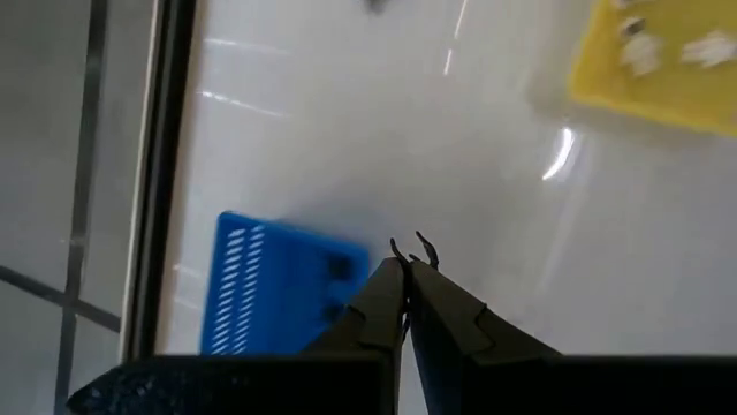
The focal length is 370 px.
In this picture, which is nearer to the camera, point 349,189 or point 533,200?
point 533,200

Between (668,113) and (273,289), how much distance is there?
0.310m

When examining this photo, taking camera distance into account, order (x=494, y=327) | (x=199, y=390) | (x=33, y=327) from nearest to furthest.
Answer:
(x=199, y=390) → (x=494, y=327) → (x=33, y=327)

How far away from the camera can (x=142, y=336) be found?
355 mm

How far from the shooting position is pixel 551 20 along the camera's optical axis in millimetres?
244

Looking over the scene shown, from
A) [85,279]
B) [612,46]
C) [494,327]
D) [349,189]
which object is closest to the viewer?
[494,327]

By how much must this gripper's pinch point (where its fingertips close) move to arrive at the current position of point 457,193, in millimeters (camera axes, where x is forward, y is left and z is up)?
(166, -53, 32)

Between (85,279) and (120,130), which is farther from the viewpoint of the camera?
(85,279)

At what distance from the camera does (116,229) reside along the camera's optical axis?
142.3 centimetres

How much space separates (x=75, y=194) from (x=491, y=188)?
5.670 ft

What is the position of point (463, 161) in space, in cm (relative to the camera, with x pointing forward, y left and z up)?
(27.1, -6.7, 3.6)

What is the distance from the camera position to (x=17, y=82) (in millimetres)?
1455

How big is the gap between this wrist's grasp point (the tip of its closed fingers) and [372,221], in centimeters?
18.5

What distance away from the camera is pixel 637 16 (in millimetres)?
223

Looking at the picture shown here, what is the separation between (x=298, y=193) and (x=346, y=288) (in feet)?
0.285

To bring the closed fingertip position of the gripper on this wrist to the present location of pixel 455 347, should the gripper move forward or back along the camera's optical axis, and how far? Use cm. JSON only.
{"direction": "back", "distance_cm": 4.7}

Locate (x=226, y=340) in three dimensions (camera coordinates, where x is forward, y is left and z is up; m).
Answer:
(0.302, 0.119, -0.105)

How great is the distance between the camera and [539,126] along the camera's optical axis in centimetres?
25.5

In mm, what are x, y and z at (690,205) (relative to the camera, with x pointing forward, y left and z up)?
(240, -207, 4)

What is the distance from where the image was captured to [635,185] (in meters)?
0.246

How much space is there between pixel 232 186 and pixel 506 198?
22.4cm

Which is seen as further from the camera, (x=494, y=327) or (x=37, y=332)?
(x=37, y=332)

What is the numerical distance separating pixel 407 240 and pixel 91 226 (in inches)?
63.95

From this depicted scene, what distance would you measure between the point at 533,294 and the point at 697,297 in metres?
0.102

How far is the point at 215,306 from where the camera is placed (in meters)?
0.280

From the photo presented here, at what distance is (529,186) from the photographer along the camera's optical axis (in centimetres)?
26.2

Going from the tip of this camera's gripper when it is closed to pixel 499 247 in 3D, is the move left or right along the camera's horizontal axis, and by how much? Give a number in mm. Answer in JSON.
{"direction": "right", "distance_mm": 83}
